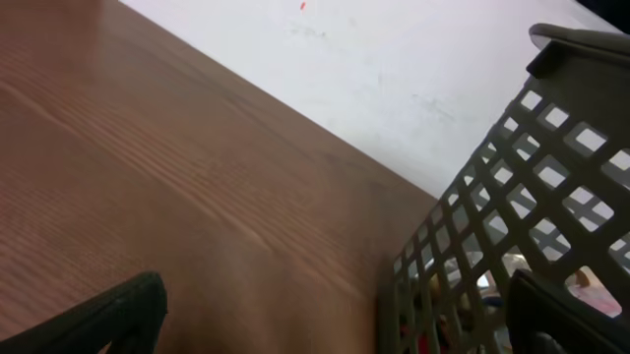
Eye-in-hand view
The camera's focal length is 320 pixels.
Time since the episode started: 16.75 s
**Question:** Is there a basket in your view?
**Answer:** Yes, there is.

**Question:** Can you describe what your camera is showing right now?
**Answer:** I see a brown wood-grain surface beside a white surface, with a dark lattice-sided basket holding some items on the right and dark gripper tips at the bottom corners.

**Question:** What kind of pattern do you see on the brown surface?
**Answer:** It has a streaky wood-grain pattern.

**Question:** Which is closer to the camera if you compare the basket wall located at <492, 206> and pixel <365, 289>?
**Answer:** basket wall located at <492, 206>

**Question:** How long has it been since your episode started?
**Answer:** 16.75 seconds

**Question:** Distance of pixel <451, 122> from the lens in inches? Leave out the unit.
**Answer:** 22.4

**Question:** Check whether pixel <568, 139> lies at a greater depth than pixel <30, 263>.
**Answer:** no

